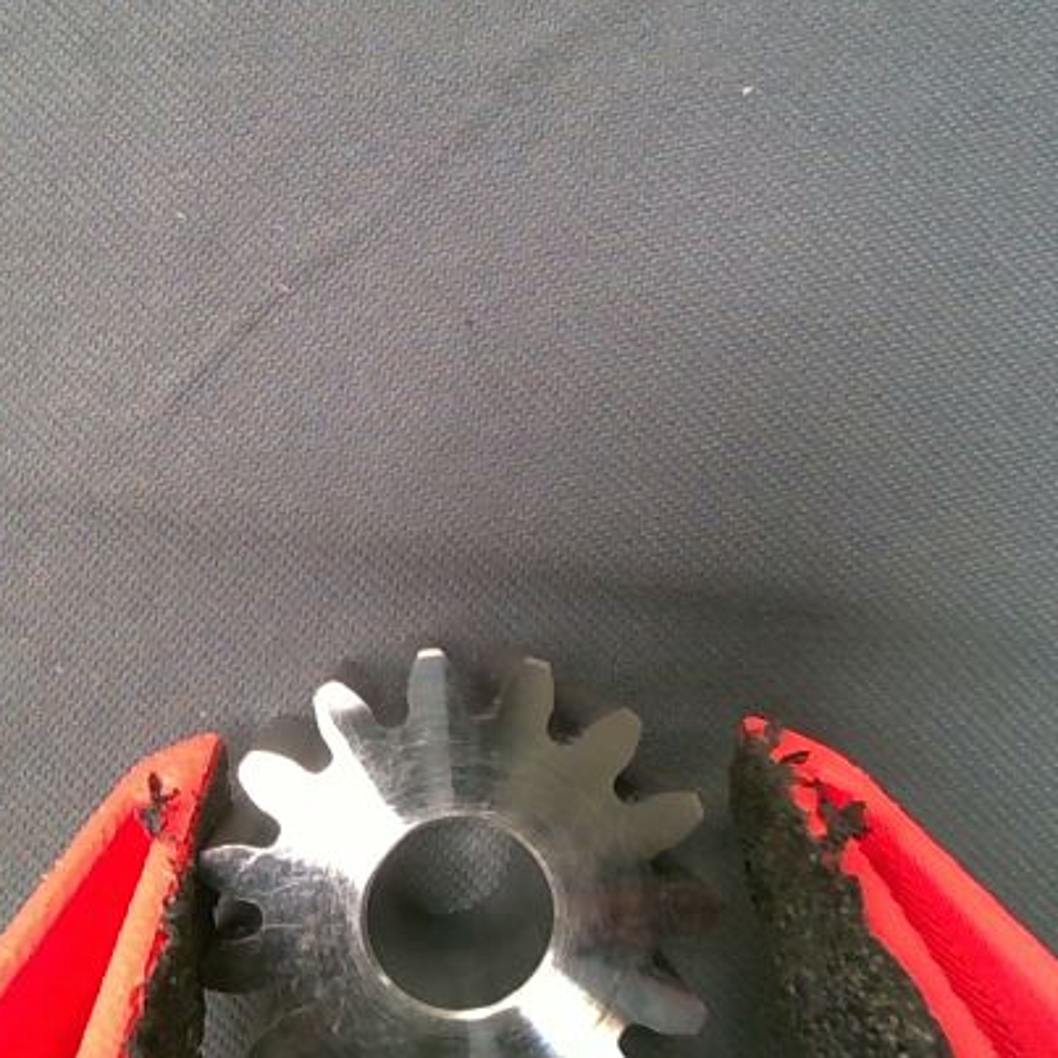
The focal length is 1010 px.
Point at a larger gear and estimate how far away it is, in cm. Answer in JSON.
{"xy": [458, 1019], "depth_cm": 7.8}
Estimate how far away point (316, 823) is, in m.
0.082
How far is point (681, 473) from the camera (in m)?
0.107
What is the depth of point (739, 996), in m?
0.101
